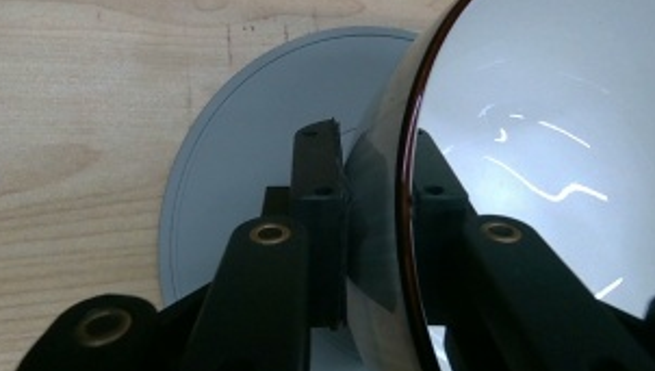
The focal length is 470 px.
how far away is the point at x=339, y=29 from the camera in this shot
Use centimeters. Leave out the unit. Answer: 17.4
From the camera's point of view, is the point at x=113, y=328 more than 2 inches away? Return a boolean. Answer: true
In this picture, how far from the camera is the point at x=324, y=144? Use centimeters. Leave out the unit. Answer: 10.4
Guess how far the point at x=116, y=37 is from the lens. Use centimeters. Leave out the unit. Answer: 15.2
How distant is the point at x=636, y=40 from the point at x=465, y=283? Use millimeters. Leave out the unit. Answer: 123
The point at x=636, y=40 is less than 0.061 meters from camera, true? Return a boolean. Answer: false
